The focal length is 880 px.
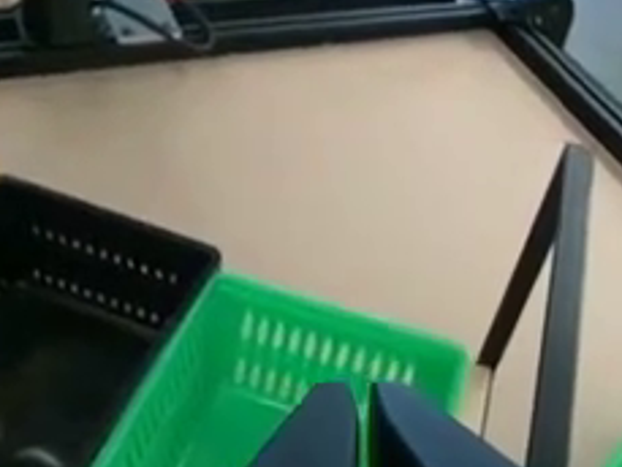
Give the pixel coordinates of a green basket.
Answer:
(245, 435)

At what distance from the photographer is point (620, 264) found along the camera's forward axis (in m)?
0.571

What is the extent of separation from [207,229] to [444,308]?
0.498 feet

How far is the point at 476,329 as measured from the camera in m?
0.509

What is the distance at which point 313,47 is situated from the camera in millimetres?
721

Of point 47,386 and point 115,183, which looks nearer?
point 47,386

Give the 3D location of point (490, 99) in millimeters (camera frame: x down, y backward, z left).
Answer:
(-104, -696, -139)

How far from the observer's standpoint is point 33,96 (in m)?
0.624

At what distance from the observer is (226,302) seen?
0.368 metres

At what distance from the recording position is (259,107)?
0.650m

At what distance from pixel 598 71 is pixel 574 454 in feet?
7.421

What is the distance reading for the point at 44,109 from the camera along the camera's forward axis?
615 millimetres

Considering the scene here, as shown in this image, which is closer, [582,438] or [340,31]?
[582,438]

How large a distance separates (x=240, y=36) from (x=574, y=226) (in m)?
0.454

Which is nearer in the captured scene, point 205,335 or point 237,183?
point 205,335

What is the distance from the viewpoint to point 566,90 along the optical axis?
0.708 metres

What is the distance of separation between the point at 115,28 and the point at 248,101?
4.54 inches

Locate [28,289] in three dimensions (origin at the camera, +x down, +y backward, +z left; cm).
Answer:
(2.6, -41.1, 13.3)
